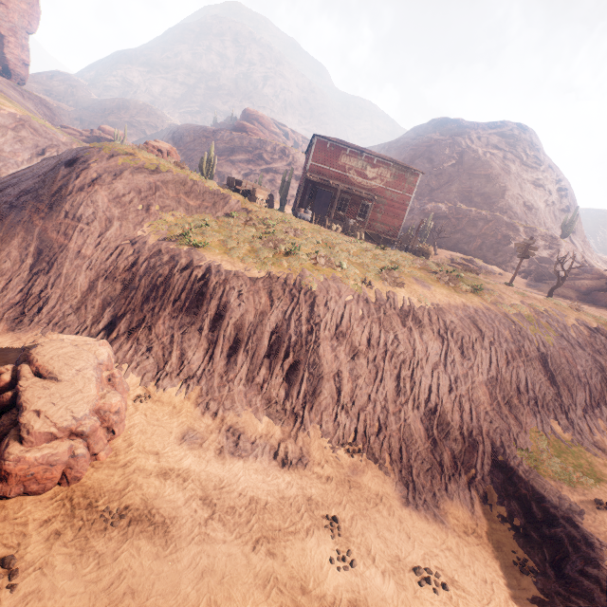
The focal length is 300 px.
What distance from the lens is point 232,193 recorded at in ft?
70.8

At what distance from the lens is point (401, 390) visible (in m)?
12.0

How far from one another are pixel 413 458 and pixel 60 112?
8860 cm

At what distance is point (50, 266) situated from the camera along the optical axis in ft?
44.1

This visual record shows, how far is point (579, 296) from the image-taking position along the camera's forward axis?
27.6 metres

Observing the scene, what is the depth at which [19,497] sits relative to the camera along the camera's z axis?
21.5 ft

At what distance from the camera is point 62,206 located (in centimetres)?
1438

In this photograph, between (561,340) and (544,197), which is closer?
(561,340)

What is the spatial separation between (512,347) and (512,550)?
7860mm

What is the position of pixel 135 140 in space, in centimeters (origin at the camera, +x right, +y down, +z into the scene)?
(-3720, -3594, 6706)

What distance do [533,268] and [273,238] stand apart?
34583 millimetres

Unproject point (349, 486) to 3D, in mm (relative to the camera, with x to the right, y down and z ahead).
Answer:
(1437, 5705, 9484)

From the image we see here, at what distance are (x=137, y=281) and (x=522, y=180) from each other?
61412 mm

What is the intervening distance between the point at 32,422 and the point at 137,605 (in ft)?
14.1

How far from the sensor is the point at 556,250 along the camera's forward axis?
3616 cm

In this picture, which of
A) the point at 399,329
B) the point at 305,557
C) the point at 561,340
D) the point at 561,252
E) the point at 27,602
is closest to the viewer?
the point at 27,602

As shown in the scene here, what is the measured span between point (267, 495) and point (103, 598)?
12.8 ft

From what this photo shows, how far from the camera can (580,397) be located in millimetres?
13109

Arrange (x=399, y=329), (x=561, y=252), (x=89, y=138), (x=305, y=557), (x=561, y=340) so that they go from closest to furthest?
(x=305, y=557) → (x=399, y=329) → (x=561, y=340) → (x=561, y=252) → (x=89, y=138)

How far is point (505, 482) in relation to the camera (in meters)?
10.5

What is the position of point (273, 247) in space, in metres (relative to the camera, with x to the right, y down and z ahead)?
(-1.56, -2.94, 15.81)

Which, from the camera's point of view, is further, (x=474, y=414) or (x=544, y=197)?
(x=544, y=197)
